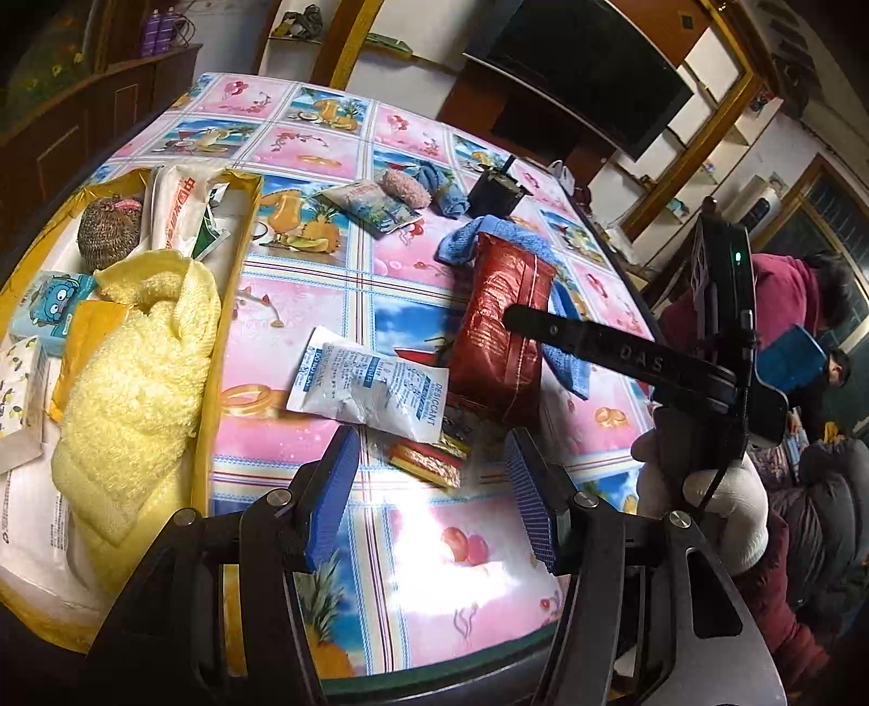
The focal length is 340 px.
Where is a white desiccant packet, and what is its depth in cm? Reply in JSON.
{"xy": [375, 389], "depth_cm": 17.2}
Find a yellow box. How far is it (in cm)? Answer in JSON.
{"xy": [209, 380], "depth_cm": 11.2}
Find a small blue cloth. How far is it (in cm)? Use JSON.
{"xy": [443, 188], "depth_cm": 33.3}
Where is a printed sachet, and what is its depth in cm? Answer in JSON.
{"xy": [375, 207], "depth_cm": 28.6}
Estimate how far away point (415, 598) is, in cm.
13.6
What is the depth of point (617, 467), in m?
0.250
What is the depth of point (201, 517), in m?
0.064
